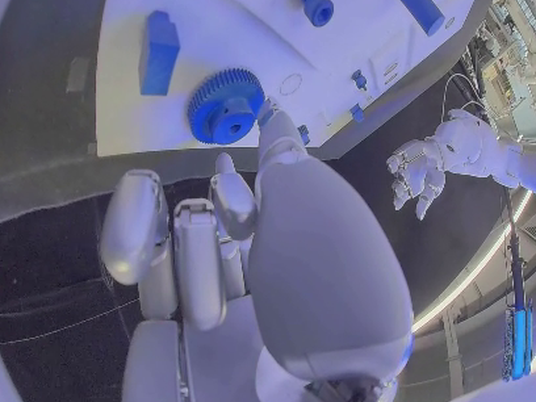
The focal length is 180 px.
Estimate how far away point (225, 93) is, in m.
0.108
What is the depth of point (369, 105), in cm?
33.4
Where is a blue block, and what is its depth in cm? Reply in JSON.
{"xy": [162, 46], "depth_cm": 4.7}
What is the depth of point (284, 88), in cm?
15.6
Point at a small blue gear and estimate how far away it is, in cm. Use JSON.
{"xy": [225, 108], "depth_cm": 11.1}
